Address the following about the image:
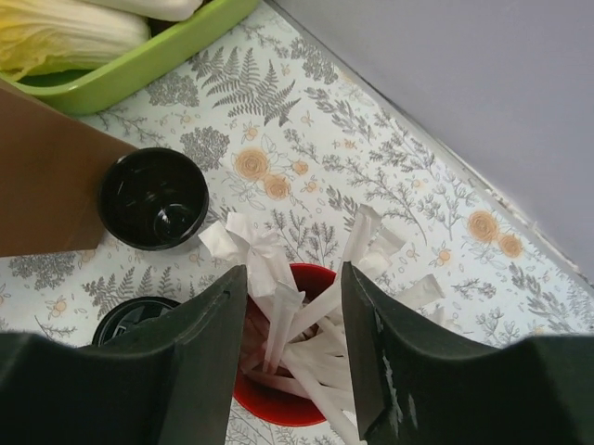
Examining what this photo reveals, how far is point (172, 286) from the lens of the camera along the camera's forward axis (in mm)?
387

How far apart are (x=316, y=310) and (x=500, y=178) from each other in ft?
1.140

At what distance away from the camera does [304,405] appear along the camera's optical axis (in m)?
0.259

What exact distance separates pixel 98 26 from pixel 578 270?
2.012 ft

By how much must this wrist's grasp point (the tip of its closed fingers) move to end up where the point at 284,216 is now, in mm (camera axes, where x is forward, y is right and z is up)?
(272, -13, 31)

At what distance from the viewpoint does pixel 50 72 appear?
39.9cm

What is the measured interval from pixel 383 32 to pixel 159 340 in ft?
1.486

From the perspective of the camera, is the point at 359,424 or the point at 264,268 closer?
the point at 359,424

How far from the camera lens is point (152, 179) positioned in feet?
1.129

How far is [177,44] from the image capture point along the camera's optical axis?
40.4 centimetres

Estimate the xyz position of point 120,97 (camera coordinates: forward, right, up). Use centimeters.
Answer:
(42.2, -20.7, 15.0)

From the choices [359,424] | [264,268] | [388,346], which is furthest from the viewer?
[264,268]

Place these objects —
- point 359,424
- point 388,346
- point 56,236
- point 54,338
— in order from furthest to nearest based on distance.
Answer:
1. point 54,338
2. point 56,236
3. point 359,424
4. point 388,346

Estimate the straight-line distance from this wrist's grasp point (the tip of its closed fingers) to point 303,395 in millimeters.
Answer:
158

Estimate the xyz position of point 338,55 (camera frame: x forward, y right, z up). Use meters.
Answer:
(0.500, 0.056, 0.237)

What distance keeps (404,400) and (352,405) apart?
0.182m

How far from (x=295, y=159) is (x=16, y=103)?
0.279m

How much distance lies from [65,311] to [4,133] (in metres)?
0.213

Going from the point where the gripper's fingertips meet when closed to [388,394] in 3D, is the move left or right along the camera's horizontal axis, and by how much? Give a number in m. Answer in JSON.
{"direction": "right", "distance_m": 0.020}

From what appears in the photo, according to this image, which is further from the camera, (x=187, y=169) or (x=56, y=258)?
(x=56, y=258)

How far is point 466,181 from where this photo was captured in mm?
461

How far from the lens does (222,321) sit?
99 mm

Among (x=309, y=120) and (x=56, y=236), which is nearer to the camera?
(x=56, y=236)

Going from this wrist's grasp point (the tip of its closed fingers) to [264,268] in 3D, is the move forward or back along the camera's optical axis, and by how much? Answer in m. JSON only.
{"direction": "forward", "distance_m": 0.048}

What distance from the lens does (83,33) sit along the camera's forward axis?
0.369m

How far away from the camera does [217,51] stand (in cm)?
46.9

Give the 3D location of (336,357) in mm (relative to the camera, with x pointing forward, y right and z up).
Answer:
(261, 28, -94)
